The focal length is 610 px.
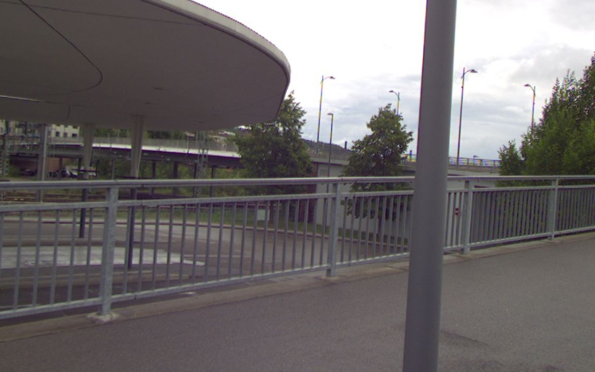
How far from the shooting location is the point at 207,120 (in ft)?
93.9

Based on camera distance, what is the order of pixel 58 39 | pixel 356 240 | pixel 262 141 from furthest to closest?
1. pixel 262 141
2. pixel 356 240
3. pixel 58 39

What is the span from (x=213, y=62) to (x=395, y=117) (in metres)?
38.3

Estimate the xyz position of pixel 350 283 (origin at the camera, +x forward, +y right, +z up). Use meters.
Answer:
(29.58, 2.51, -4.44)

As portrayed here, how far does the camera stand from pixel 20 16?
10523 mm

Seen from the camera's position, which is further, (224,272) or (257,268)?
(257,268)

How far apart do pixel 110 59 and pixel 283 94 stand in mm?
9641

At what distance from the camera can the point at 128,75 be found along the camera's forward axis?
1520 cm

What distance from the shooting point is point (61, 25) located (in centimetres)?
1108

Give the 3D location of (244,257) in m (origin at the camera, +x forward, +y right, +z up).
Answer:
(34.34, -3.01, -3.83)

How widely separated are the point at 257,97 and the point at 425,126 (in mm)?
19155

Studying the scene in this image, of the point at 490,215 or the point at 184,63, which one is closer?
the point at 490,215

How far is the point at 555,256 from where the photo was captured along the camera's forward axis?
27.0ft

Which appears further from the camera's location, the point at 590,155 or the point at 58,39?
the point at 590,155

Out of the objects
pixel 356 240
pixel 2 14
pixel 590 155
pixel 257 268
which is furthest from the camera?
pixel 356 240

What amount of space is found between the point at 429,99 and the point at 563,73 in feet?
41.8

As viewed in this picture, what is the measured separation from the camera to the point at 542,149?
537 inches

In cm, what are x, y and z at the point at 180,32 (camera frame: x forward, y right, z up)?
(1225, -240, 300)

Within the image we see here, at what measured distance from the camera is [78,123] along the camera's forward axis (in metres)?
37.6

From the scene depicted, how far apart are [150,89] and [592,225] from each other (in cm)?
1221

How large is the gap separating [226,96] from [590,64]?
10.7m

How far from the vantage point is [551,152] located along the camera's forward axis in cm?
1334

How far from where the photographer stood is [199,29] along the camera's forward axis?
12298 mm
